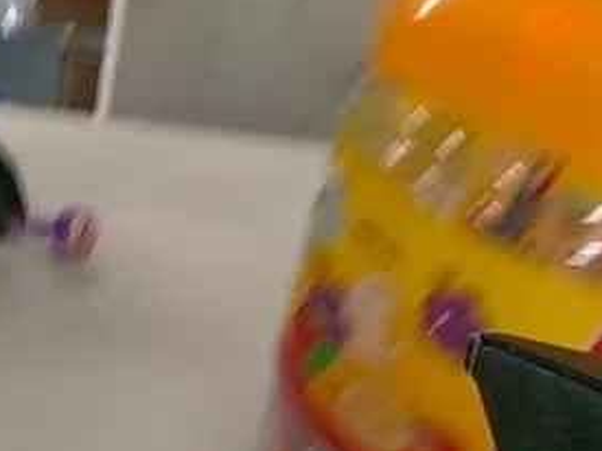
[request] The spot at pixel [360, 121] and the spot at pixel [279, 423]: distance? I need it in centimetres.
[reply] 10.0
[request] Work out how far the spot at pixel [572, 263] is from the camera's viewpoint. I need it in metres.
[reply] 0.196
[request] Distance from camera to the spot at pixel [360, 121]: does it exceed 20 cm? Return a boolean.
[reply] true
